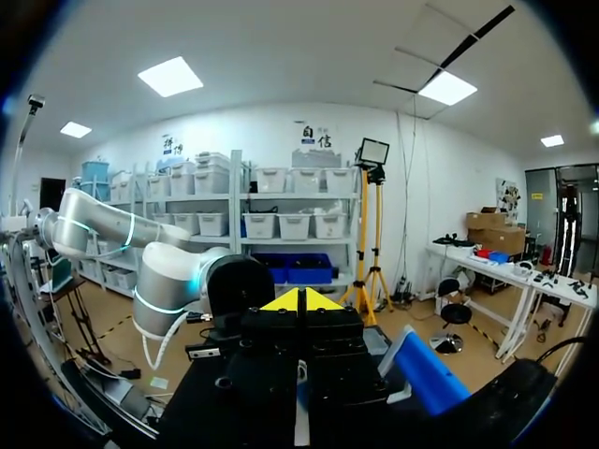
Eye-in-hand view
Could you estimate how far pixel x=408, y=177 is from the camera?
about 7.7 feet
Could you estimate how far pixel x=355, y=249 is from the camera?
about 7.4 feet
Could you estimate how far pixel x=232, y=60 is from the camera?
about 4.3 feet
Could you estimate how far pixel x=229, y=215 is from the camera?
about 5.8 feet
